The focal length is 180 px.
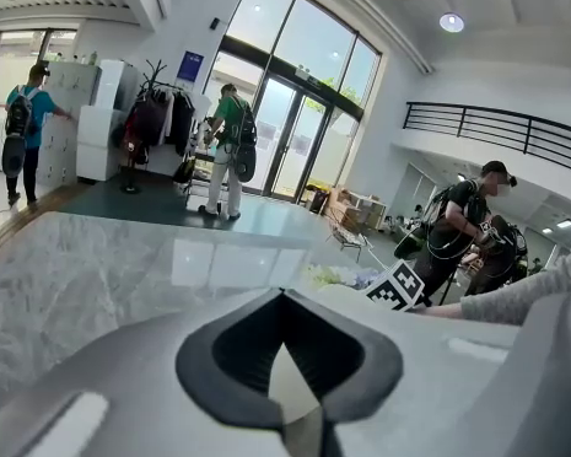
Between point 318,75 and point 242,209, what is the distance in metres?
3.091

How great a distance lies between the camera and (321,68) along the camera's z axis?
9.537 feet

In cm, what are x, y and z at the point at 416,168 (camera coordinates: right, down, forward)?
(389.3, -163.3, 464.9)

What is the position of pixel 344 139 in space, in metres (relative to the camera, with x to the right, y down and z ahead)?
(1.405, -2.056, 3.933)

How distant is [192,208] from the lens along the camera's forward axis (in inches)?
91.64

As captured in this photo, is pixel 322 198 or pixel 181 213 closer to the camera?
pixel 181 213

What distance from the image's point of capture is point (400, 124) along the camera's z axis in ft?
13.015

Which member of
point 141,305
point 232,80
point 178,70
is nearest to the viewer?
point 141,305

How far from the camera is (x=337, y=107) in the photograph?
3.466m

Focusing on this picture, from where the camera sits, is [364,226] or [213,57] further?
[364,226]

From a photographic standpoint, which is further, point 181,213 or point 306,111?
point 306,111

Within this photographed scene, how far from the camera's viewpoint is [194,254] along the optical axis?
50.1 centimetres

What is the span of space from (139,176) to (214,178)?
62.38 inches

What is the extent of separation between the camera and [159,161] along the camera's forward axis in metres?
2.441

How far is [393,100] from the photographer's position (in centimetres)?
355.4

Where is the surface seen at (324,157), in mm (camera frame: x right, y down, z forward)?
(906, -1589, 3973)

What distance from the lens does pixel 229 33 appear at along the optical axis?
2.034 meters

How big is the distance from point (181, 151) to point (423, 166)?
20.318 ft

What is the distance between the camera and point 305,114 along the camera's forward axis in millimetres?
3347

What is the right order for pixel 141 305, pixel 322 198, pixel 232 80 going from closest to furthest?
pixel 141 305
pixel 232 80
pixel 322 198

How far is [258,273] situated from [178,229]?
30.4 centimetres

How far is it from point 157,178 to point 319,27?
431.9cm

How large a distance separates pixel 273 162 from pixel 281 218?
4.067 ft
